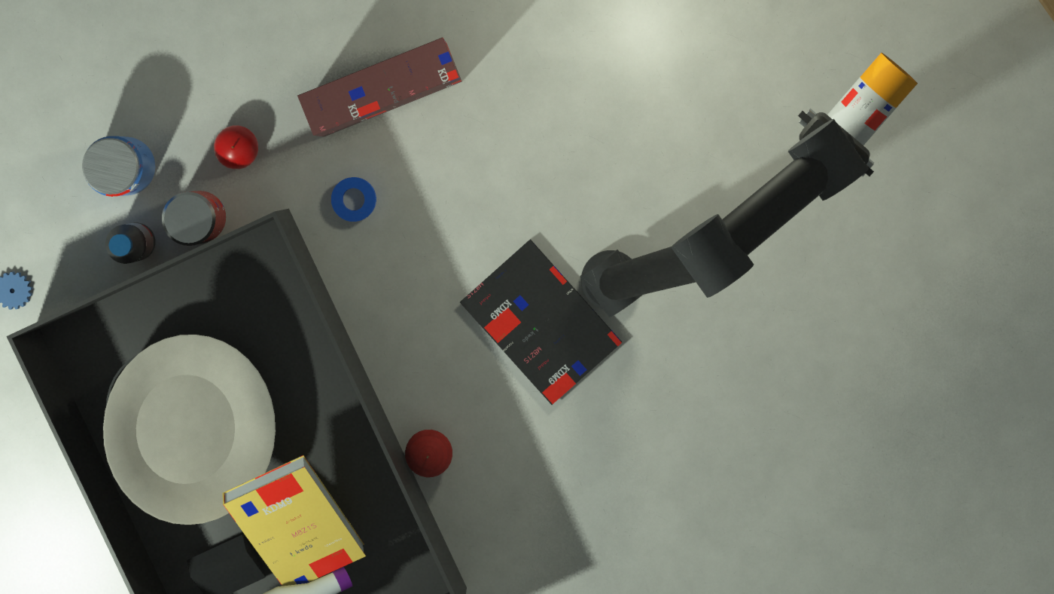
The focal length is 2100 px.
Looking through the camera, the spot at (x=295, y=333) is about 300 cm away.
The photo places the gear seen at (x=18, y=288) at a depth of 299 cm.
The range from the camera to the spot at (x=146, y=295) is 300 cm.
